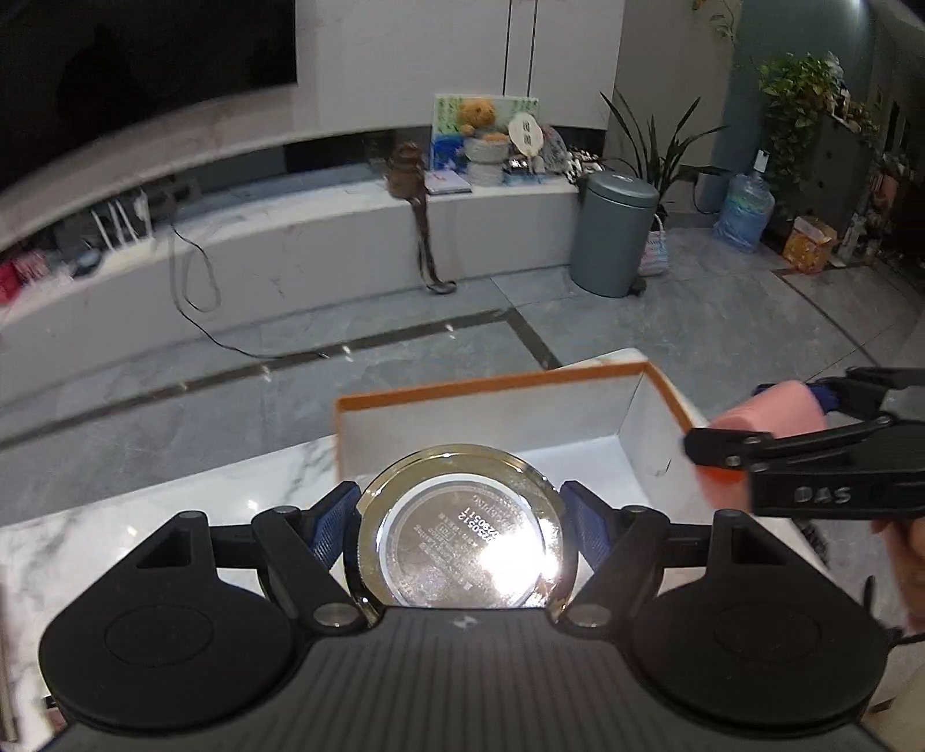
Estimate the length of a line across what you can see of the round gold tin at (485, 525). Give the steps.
Real size ≈ 6.1 cm
Edge pixels: (360, 525), (566, 526)
Size in the image = √((566 − 360)² + (526 − 525)²) = 206 px
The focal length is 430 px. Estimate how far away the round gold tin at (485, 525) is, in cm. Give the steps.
Distance = focal length × real size / size in the image = 430 × 6.1 / 206 = 12.7 cm
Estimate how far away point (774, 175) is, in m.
1.727
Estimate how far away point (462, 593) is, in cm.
11.0
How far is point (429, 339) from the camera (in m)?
1.222
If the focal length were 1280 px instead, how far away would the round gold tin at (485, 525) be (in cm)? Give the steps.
Distance = focal length × real size / size in the image = 1280 × 6.1 / 206 = 37.9 cm
